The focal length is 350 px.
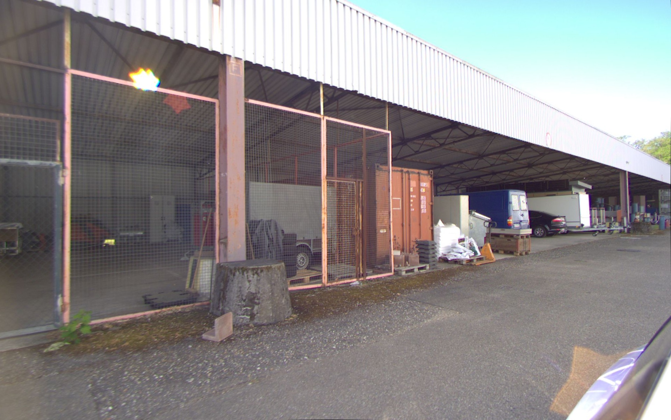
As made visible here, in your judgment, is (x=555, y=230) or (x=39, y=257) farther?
(x=555, y=230)

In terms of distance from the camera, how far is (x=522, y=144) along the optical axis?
20039mm

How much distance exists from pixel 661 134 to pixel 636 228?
7512 centimetres

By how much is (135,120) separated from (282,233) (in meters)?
8.89

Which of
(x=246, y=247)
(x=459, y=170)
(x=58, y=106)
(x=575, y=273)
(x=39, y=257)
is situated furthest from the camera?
(x=459, y=170)

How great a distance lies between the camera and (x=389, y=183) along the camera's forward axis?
9.07 m

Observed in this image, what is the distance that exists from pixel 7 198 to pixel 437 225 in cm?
1694

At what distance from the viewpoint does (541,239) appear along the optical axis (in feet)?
54.2

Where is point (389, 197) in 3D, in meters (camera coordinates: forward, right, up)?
(8.01, 1.35, 0.19)

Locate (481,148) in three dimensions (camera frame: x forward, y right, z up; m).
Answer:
(21.11, 9.17, 3.35)

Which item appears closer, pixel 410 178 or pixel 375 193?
pixel 375 193

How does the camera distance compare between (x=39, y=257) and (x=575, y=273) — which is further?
(x=39, y=257)

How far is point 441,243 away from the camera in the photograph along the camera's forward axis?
10.1 m

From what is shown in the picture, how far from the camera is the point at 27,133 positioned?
1307 cm

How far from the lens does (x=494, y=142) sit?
19835 millimetres

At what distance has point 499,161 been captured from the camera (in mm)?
25663

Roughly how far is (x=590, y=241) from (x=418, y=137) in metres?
8.81

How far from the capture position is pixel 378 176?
878 centimetres

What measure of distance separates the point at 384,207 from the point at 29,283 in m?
7.92

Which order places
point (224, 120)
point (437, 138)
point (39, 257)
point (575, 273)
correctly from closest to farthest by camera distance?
point (224, 120), point (575, 273), point (39, 257), point (437, 138)

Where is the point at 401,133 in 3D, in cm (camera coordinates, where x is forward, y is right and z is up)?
(1678, 342, 335)

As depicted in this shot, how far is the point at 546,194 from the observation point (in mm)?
21028

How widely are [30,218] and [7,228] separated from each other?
12.5 feet
